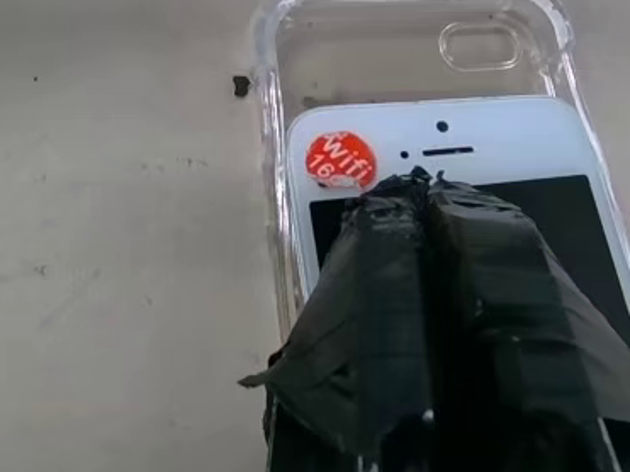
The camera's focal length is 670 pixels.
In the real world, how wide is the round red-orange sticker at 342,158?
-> 0.012 metres
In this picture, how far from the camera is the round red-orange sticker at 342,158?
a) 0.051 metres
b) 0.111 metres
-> b) 0.111 metres
